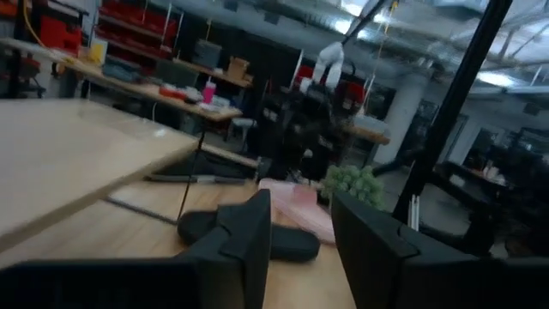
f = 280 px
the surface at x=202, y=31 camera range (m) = 4.44
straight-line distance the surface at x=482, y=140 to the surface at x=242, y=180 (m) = 5.11
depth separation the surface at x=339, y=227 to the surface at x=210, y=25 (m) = 4.33
